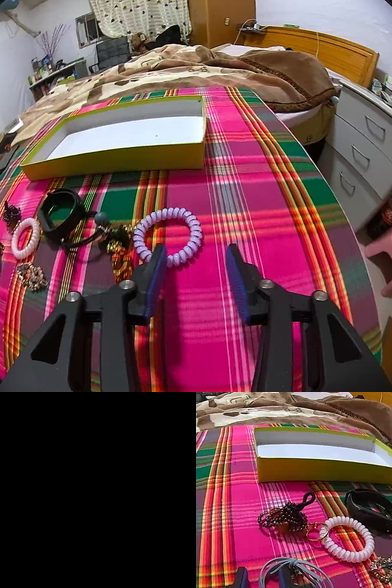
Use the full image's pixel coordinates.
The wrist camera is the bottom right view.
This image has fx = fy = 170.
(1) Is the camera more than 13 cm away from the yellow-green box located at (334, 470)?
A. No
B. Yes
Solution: B
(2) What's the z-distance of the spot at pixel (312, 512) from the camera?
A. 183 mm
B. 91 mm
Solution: A
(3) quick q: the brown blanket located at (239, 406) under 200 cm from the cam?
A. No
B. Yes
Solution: B
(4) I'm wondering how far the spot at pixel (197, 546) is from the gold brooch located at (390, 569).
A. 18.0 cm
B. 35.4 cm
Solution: A
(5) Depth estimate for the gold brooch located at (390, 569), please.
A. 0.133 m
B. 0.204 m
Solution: A
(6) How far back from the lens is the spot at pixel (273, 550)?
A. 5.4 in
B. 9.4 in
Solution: A
